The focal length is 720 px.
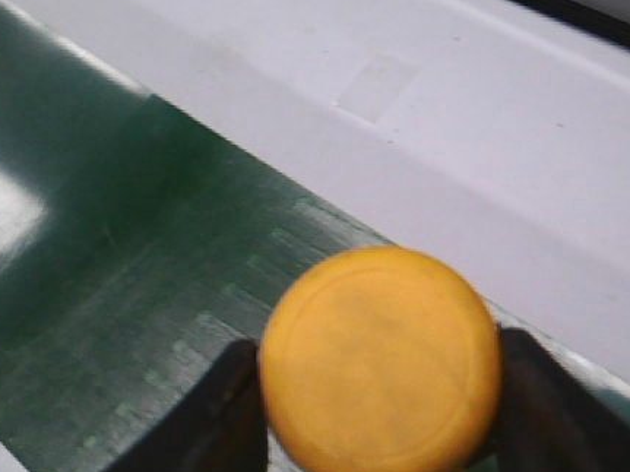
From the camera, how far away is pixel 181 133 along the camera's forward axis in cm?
33.3

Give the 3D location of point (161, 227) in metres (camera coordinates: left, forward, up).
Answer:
(0.064, 0.310, 0.004)

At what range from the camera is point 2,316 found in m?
0.305

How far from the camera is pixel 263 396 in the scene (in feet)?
0.352

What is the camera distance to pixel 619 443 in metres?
0.080

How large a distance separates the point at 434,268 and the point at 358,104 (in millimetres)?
310

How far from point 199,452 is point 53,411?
21.4 centimetres

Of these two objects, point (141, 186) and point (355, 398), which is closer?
point (355, 398)

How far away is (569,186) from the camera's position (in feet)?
1.176

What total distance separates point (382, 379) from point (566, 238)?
270 millimetres

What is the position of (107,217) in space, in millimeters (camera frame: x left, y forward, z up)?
(89, 319, 9)

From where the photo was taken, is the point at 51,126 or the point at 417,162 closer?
the point at 51,126

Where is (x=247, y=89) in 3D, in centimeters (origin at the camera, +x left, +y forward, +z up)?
(4.0, 43.1, 8.8)

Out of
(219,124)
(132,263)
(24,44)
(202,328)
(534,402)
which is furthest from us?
(219,124)

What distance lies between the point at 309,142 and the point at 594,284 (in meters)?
0.170

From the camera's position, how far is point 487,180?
0.369m

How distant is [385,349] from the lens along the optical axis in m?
0.103

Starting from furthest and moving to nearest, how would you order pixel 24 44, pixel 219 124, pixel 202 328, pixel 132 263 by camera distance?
pixel 219 124 → pixel 24 44 → pixel 132 263 → pixel 202 328

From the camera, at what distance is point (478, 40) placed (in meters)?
0.416

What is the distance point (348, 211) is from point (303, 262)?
94 millimetres

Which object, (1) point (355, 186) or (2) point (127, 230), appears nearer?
(2) point (127, 230)

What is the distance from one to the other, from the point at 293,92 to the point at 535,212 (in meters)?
0.159

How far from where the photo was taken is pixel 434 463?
7.8 centimetres
